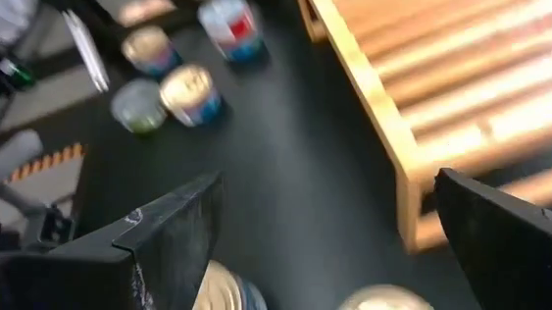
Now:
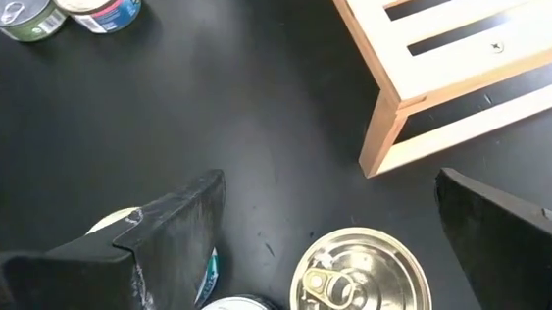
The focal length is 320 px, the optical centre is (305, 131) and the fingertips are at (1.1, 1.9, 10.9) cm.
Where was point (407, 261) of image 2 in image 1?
out of view
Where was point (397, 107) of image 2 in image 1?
[405, 181]
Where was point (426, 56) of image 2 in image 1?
[427, 136]
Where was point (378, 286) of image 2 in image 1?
out of view
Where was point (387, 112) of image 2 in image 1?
[403, 186]
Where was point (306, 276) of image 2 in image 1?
out of view
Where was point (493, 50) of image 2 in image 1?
[484, 132]
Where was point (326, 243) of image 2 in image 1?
[357, 296]
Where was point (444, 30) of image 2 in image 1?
[442, 117]
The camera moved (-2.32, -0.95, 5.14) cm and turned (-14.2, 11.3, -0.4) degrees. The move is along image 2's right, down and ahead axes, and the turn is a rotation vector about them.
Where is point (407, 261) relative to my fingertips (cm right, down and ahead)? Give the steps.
In image 1: out of view, so can't triangulate
Depth ≈ 19.5 cm
Right of the camera = (x − centre x) × depth ÷ focal length = (407 − 305) × 19.5 ÷ 320 = 6.2 cm
Down from the camera = (y − centre y) × depth ÷ focal length = (261 − 131) × 19.5 ÷ 320 = 7.9 cm
Offset = (right, down, depth) − fingertips = (6.2, 7.9, 19.5) − (1.1, 1.9, 10.9) = (5.1, 6.0, 8.6) cm
If I closed now, would that point be between the fingertips? no
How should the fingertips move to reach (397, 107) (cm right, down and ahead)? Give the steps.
In image 1: (405, 181)
Lens distortion: small
Without the rotation = (405, 181) rotated by (14.2, -11.3, 0.4) degrees = (338, 101)
Parallax in x = 338 − 397 = -59 px
Pixels from centre = 338 − 305 = 33 px
Depth = (focal length × move right − pixels from centre × move ahead) ÷ parallax = (320 × (-2.32) − 33 × 5.14) ÷ (-59) = (-742.4 − 169.62) ÷ (-59) = -912.02 ÷ (-59) = 15.5 cm
Right of the camera = (x − centre x) × depth ÷ focal length = (397 − 305) × 15.5 ÷ 320 = 4.5 cm
Down from the camera = (y − centre y) × depth ÷ focal length = (107 − 131) × 15.5 ÷ 320 = -1.2 cm
Offset = (right, down, depth) − fingertips = (4.5, -1.2, 15.5) − (1.1, 1.9, 10.9) = (3.4, -3.1, 4.6) cm
If I closed now, would that point be between the fingertips? no
